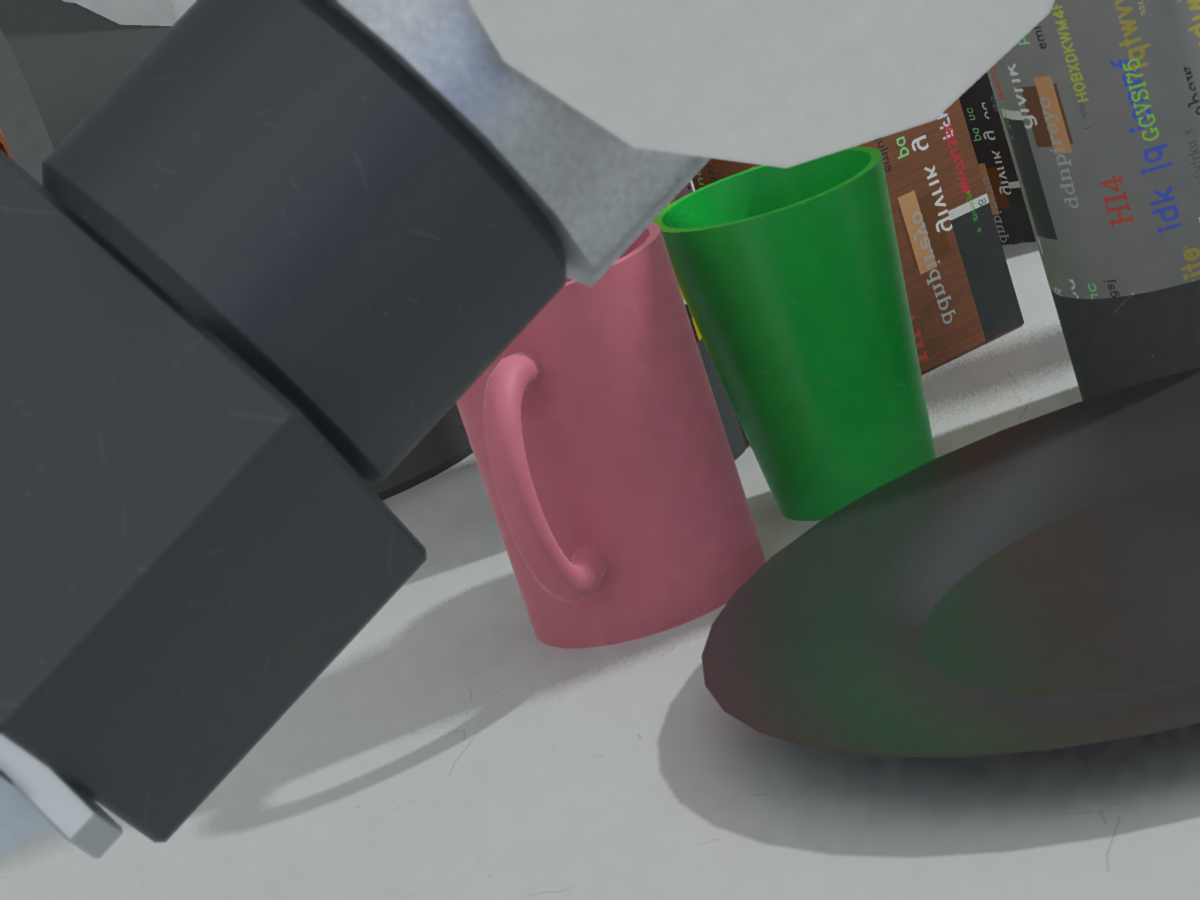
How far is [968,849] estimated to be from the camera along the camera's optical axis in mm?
735

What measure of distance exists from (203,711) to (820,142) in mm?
125

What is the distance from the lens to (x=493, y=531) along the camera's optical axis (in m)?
1.078

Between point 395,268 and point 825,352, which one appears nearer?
point 395,268

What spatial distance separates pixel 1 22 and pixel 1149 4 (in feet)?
1.303

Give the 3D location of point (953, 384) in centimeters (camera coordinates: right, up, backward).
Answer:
(11.1, 2.1, -107.3)

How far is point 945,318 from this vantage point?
3.593 ft

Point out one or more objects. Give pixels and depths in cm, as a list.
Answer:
- mug (612, 461): 92.1 cm

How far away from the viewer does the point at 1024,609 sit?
2.792 ft

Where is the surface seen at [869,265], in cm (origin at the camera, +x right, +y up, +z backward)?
(7.6, 5.2, -96.1)

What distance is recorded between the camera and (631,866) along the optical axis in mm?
784

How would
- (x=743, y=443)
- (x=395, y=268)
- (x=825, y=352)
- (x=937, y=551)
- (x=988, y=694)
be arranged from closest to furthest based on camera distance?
1. (x=395, y=268)
2. (x=988, y=694)
3. (x=937, y=551)
4. (x=825, y=352)
5. (x=743, y=443)

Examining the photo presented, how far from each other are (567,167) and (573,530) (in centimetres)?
42.9

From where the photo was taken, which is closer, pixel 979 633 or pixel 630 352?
pixel 979 633

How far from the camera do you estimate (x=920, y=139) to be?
108.5 centimetres

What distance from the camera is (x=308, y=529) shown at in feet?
1.653

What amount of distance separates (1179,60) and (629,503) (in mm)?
193

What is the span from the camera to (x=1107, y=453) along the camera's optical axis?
0.928 m
